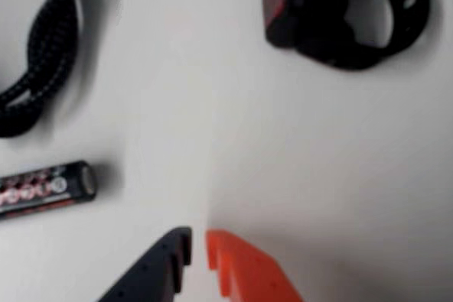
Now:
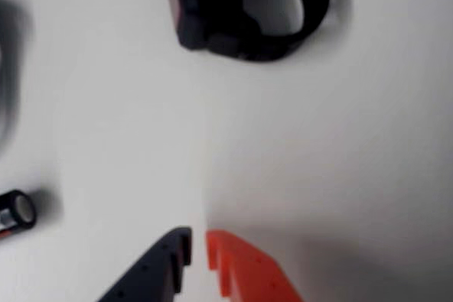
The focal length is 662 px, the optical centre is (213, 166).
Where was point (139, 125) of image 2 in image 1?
[214, 113]
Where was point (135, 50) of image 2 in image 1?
[221, 39]
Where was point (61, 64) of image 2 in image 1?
[143, 42]
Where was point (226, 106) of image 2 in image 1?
[303, 108]
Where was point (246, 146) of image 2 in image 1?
[318, 149]
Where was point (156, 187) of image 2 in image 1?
[223, 177]
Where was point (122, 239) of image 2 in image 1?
[181, 224]
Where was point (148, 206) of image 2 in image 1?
[213, 194]
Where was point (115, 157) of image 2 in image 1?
[185, 141]
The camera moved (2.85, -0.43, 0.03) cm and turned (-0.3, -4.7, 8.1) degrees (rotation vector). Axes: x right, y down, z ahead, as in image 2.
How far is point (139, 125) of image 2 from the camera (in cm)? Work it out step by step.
Match in image 1: (214, 113)
Lens distortion: small
With the camera's turn undone = (214, 113) rotated by (0.3, 4.7, -8.1) degrees = (260, 106)
Parallax in x = 260 − 139 = 121 px
Pixels from centre = 260 − 213 = 47 px
Depth = (focal length × move right − pixels from centre × move ahead) ÷ parallax = (662 × 2.85 − 47 × 0.03) ÷ 121 = (1886.7 − 1.41) ÷ 121 = 1885.29 ÷ 121 = 15.6 cm
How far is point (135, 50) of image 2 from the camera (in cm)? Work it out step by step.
Match in image 1: (221, 39)
Lens distortion: small
With the camera's turn undone = (221, 39) rotated by (0.3, 4.7, -8.1) degrees = (257, 31)
Parallax in x = 257 − 135 = 122 px
Pixels from centre = 257 − 213 = 44 px
Depth = (focal length × move right − pixels from centre × move ahead) ÷ parallax = (662 × 2.85 − 44 × 0.03) ÷ 122 = (1886.7 − 1.32) ÷ 122 = 1885.38 ÷ 122 = 15.5 cm
